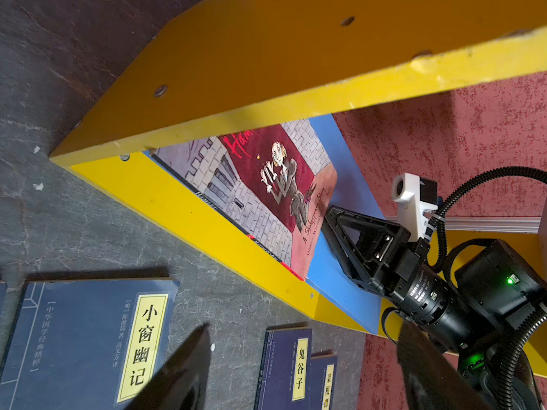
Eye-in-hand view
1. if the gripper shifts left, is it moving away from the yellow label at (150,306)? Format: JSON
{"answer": false}
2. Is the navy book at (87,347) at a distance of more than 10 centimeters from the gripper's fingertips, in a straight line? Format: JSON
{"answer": true}
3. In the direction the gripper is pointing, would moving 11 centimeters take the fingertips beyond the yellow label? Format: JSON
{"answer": false}
